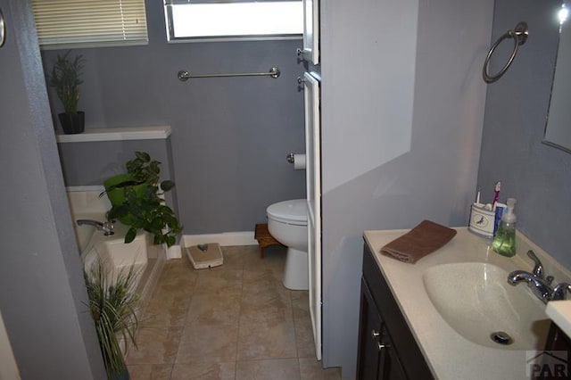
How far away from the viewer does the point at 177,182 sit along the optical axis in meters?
3.05

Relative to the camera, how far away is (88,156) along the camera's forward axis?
111 inches

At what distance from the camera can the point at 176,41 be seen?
2738 millimetres

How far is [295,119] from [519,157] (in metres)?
1.78

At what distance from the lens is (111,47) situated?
9.02ft

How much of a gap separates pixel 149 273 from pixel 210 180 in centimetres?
77

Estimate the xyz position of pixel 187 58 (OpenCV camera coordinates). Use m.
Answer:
(-0.65, -0.87, 2.79)

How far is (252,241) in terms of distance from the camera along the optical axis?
3.24 m

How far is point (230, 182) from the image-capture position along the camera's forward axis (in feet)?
10.1

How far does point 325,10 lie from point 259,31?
146cm

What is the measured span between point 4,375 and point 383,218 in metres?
1.53

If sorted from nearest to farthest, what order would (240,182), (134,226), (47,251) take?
(47,251) < (134,226) < (240,182)

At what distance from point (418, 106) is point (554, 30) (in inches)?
18.6

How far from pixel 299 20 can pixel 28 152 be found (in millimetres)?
1991

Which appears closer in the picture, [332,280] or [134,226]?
[332,280]

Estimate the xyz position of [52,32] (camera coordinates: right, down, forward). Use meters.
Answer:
(-1.51, -1.02, 2.71)

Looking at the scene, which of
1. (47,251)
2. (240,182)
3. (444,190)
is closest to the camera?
(47,251)

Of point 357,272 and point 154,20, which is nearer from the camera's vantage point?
point 357,272

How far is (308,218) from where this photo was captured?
2.12 meters

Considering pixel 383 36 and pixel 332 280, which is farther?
pixel 332 280

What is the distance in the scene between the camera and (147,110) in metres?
2.88

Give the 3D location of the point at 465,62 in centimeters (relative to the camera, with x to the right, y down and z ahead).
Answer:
(63, -45, 148)

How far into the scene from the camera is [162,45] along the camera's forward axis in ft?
9.04
